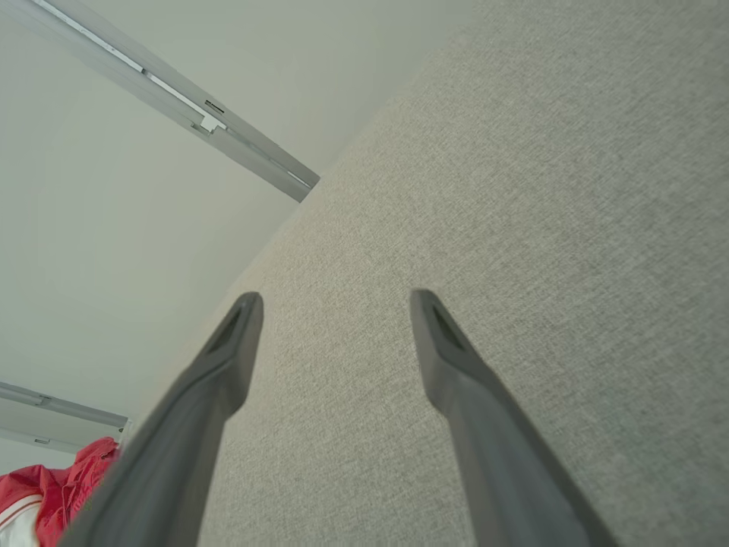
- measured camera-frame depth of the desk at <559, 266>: 17.1cm
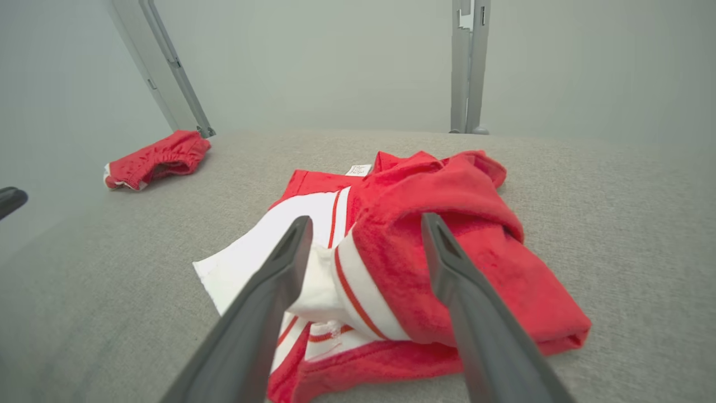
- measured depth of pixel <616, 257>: 18.8cm
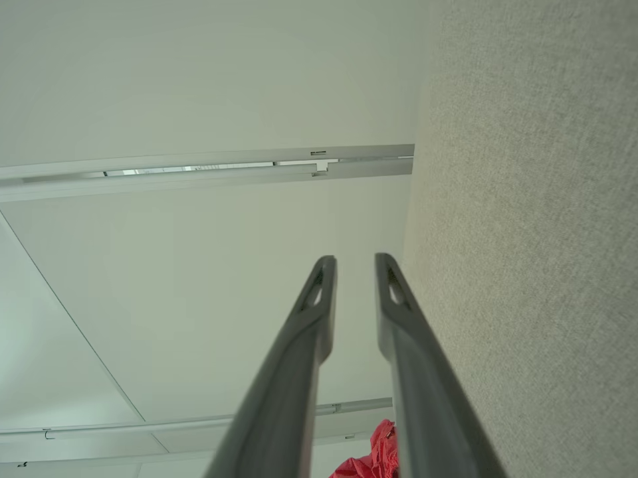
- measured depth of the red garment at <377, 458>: 58.7cm
